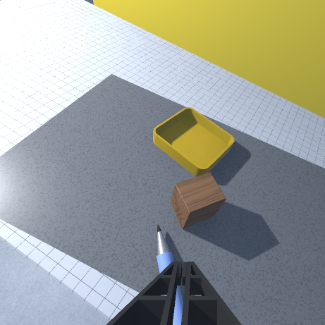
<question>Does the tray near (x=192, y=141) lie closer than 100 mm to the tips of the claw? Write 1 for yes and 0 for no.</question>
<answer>0</answer>
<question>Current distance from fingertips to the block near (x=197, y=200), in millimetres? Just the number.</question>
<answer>116</answer>
